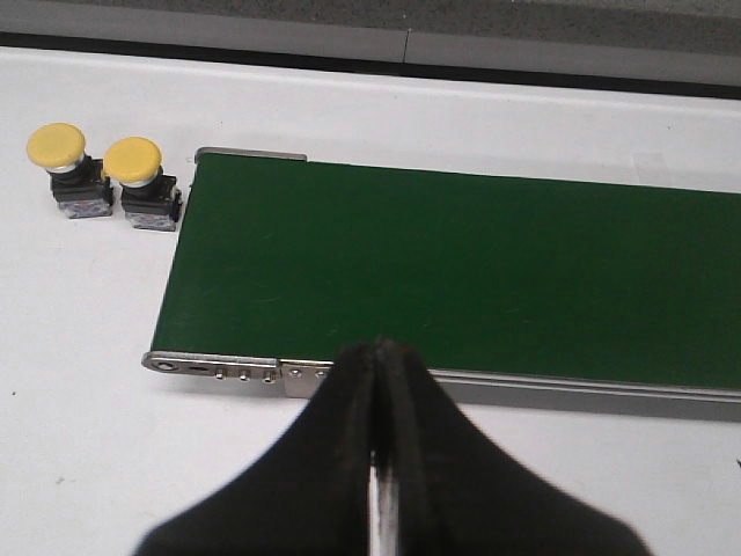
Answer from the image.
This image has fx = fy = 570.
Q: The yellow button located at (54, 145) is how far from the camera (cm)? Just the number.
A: 39.5
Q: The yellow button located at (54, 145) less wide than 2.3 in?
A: Yes.
